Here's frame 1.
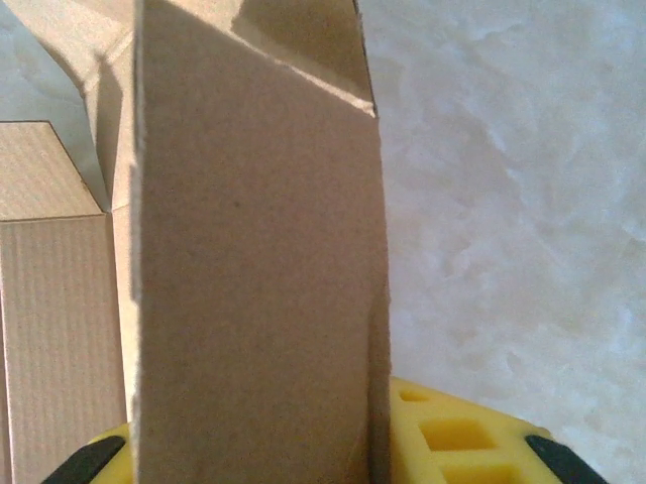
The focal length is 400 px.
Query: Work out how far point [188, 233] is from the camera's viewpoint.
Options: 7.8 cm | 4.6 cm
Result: 4.6 cm
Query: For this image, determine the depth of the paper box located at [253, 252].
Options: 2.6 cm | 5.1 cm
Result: 5.1 cm
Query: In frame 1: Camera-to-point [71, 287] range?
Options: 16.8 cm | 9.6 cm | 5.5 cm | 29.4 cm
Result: 16.8 cm
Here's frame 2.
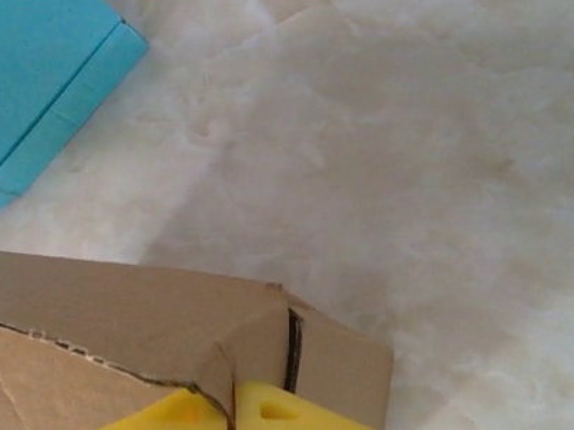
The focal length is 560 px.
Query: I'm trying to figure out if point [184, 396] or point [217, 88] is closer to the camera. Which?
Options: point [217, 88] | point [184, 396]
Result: point [184, 396]
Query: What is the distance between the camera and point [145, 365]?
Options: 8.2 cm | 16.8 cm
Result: 8.2 cm
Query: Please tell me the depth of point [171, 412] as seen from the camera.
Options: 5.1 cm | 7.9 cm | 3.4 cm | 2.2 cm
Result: 7.9 cm
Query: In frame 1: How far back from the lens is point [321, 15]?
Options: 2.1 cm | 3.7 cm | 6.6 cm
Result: 6.6 cm
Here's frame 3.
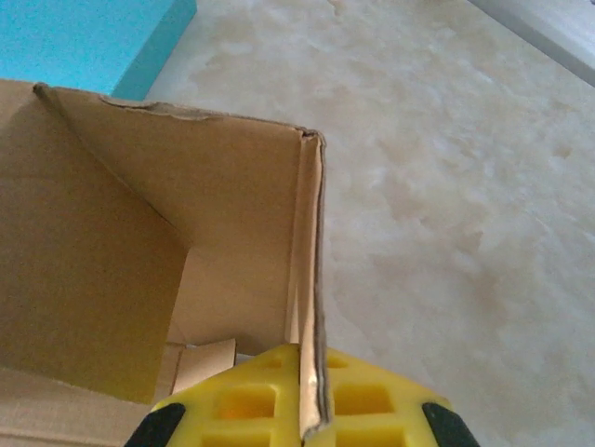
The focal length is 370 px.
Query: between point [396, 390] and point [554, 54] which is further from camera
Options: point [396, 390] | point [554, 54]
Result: point [554, 54]
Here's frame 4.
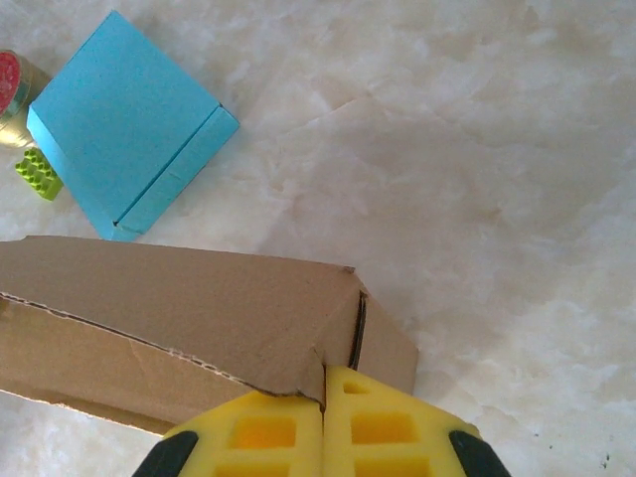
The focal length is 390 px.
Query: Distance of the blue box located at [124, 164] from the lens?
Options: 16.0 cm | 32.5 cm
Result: 32.5 cm
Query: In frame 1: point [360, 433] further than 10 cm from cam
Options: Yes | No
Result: No
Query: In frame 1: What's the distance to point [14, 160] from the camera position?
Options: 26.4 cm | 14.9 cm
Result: 14.9 cm
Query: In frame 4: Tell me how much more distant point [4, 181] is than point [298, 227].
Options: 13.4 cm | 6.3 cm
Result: 13.4 cm
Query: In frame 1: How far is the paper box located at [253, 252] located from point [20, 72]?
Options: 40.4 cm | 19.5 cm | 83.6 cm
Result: 19.5 cm
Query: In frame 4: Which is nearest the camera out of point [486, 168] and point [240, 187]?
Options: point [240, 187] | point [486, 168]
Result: point [486, 168]
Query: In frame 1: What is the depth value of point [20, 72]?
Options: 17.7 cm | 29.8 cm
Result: 17.7 cm
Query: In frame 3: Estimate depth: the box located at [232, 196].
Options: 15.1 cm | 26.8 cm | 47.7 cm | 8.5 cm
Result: 8.5 cm
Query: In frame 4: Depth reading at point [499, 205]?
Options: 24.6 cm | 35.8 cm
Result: 24.6 cm
